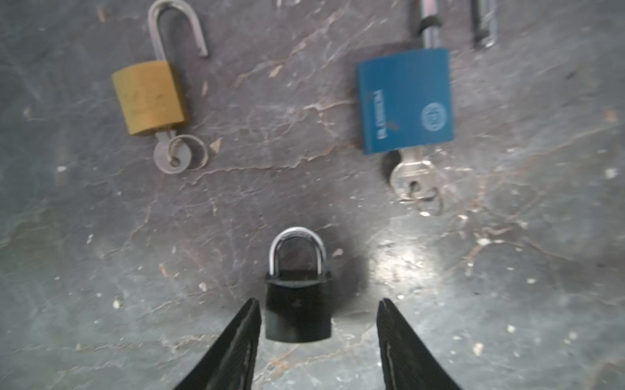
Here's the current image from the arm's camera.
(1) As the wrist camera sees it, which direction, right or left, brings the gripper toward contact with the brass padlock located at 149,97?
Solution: Left
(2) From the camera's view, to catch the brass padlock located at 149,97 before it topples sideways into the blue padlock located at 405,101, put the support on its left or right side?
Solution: Right
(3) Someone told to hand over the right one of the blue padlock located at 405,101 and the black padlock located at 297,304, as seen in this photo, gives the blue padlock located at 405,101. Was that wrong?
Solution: No
